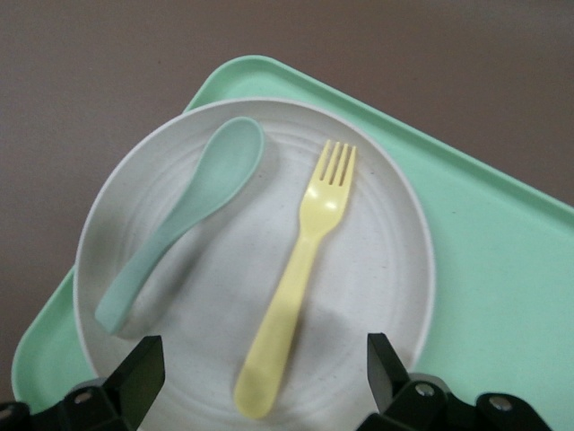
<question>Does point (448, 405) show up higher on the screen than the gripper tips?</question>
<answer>No</answer>
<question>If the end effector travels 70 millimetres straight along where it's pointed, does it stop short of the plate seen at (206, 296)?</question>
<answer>No</answer>
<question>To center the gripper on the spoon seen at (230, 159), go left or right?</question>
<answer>left</answer>
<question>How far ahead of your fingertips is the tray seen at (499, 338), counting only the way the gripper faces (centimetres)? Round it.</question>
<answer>2</answer>
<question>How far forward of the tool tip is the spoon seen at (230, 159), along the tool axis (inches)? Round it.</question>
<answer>2</answer>
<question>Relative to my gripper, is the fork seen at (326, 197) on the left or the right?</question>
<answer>right</answer>
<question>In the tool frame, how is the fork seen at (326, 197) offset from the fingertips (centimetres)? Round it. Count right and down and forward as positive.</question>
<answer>3, -7, 4</answer>
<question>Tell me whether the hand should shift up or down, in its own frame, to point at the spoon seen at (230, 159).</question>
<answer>up</answer>
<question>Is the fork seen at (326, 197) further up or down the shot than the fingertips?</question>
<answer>Up</answer>
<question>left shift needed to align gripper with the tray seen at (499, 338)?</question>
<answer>No</answer>
